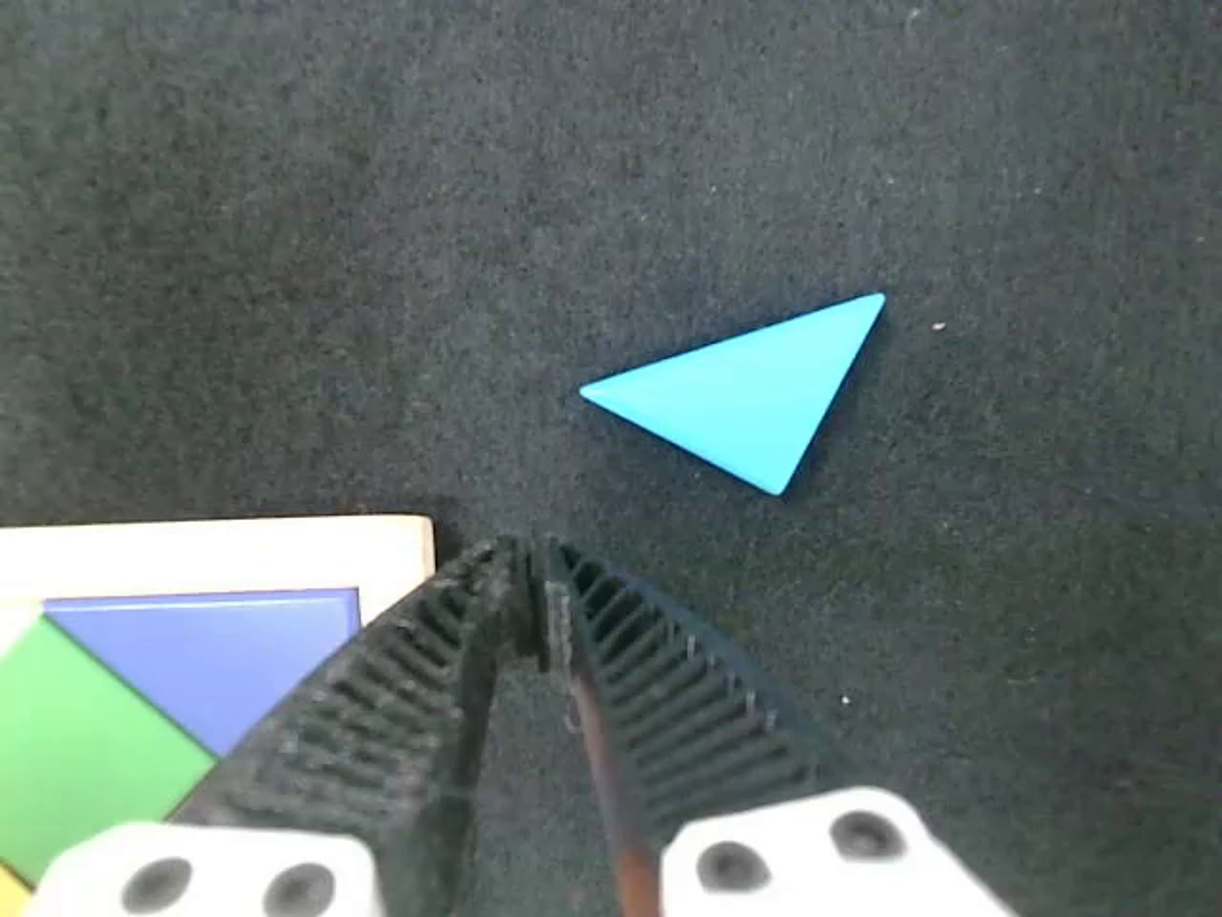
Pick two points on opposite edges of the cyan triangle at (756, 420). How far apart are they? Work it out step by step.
Real size ≈ 2.5 cm
Edges: (730, 339), (780, 493)
Apparent size = √((780 - 730)² + (493 - 339)²) = 162 px
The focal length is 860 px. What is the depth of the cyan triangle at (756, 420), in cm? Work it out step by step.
Depth = focal length × real size / apparent size = 860 × 2.5 / 162 = 13.3 cm
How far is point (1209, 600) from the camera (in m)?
0.142
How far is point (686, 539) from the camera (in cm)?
14.2
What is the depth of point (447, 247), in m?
0.136
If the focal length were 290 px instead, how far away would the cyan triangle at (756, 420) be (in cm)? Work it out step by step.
Depth = focal length × real size / apparent size = 290 × 2.5 / 162 = 4.5 cm
